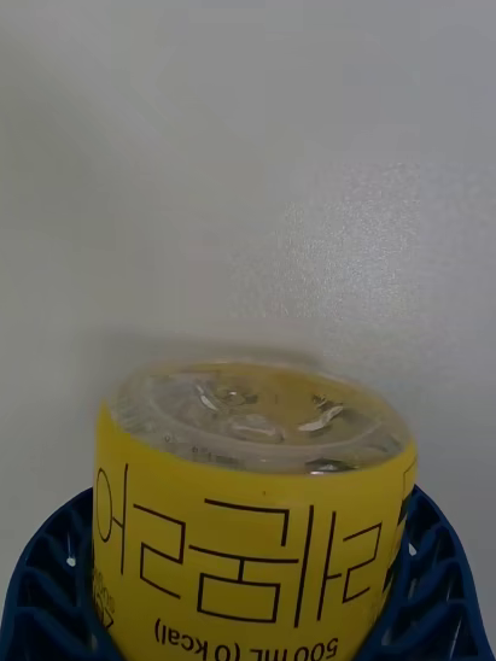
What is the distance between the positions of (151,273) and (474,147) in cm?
8.8

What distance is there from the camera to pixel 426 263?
12.1 cm

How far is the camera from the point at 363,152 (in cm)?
11.9

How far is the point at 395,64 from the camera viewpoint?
0.116 metres

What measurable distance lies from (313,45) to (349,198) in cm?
3.9

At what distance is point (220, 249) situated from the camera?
12.4 centimetres

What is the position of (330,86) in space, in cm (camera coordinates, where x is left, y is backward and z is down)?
(-2.1, -11.7, -6.1)

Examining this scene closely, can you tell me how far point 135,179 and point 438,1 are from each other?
0.087m

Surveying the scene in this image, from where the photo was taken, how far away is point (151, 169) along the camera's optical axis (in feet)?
0.396

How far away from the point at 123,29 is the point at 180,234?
52 mm

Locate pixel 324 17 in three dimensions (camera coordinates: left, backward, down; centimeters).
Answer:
(-1.9, -11.5, -7.8)

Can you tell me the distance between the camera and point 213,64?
117 millimetres

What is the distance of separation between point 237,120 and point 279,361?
0.063 m

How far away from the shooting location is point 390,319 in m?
0.123

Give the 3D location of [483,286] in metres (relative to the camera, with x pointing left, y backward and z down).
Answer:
(-0.060, -0.120, -0.011)

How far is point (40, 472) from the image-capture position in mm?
133

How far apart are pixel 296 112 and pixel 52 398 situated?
99 mm

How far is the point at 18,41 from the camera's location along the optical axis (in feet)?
0.382
